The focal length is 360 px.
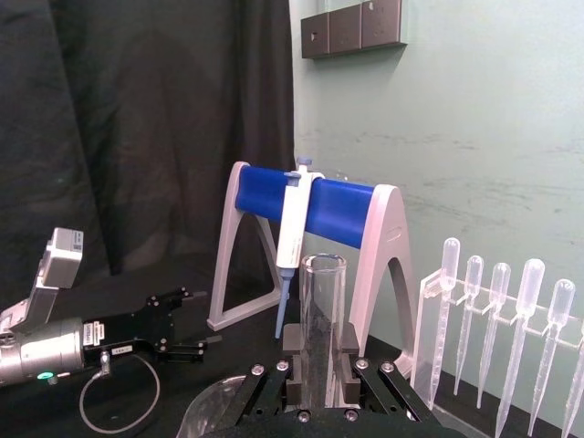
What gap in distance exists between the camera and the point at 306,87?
36.52 inches

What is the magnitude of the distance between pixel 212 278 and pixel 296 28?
64.1cm

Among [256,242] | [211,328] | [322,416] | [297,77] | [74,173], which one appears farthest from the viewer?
[256,242]

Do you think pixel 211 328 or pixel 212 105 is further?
pixel 212 105

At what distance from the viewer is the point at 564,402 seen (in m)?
0.67

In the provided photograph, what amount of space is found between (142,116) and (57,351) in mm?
551

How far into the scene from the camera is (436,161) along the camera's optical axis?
731 millimetres

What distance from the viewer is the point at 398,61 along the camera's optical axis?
0.74 metres

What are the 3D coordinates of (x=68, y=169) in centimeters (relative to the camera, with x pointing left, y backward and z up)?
(44.0, -70.5, 10.0)

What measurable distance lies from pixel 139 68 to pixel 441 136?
0.64 m

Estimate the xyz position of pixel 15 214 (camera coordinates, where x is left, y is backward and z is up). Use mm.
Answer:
(516, -666, 9)

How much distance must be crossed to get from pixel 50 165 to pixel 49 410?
442mm

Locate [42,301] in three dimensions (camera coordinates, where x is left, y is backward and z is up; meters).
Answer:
(0.233, -0.332, -0.077)

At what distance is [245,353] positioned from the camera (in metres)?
0.56

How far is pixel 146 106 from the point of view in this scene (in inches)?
30.64

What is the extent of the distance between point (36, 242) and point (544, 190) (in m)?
0.94

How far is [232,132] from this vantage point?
89.7 centimetres

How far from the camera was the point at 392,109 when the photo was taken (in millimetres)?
771

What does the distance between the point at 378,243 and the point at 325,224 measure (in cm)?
8.1

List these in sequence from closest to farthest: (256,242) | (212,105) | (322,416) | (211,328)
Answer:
(322,416)
(211,328)
(212,105)
(256,242)

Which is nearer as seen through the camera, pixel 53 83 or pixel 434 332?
pixel 434 332

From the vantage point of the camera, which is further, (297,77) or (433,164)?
(297,77)

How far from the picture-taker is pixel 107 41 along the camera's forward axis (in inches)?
27.55
